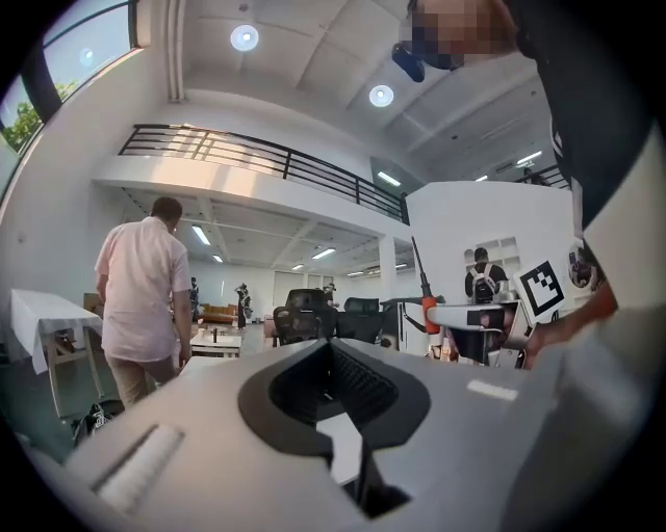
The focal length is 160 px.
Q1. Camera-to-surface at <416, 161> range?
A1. Roughly 449cm from the viewpoint.

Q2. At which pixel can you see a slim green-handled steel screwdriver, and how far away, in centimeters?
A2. I don't see a slim green-handled steel screwdriver.

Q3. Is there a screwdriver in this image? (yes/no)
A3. yes

